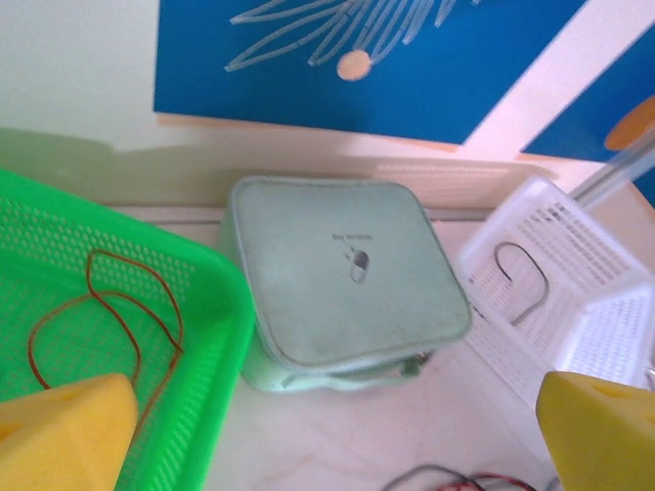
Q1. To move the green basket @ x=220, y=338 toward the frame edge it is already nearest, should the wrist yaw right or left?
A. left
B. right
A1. B

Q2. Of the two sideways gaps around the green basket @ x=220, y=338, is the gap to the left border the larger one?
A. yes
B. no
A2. B

